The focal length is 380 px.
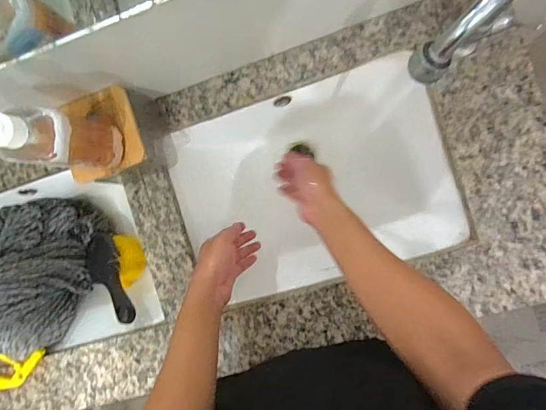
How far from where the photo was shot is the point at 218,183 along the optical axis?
71.7 cm

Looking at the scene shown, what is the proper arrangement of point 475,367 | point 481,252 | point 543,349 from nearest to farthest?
point 475,367 < point 481,252 < point 543,349

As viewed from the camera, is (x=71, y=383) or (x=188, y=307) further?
(x=71, y=383)

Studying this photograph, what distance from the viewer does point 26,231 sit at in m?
0.678

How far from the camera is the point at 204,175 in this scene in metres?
0.702

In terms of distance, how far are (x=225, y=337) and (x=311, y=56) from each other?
454 millimetres

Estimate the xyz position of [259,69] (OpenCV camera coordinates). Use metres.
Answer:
(-0.021, -0.207, 0.577)

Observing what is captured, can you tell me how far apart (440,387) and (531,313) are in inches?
47.45

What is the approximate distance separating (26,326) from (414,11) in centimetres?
77.5

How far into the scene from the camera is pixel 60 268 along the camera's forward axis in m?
0.683

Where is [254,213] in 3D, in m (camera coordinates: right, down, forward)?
(-0.038, 0.017, 0.749)

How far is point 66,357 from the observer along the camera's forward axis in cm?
64.0

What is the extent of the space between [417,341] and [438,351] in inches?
0.94

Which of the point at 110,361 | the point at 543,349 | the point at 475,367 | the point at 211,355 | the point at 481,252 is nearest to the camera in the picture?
the point at 475,367

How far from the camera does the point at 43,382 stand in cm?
64.4

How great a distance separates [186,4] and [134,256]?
476 mm

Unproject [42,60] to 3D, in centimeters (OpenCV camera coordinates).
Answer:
(-26.0, -16.4, 42.6)

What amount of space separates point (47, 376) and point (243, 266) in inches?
15.31

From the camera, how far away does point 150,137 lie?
596mm

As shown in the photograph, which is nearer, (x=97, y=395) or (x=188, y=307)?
(x=188, y=307)

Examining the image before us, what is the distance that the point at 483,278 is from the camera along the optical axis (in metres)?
0.541

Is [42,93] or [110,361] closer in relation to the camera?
[42,93]

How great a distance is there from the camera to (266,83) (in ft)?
1.891
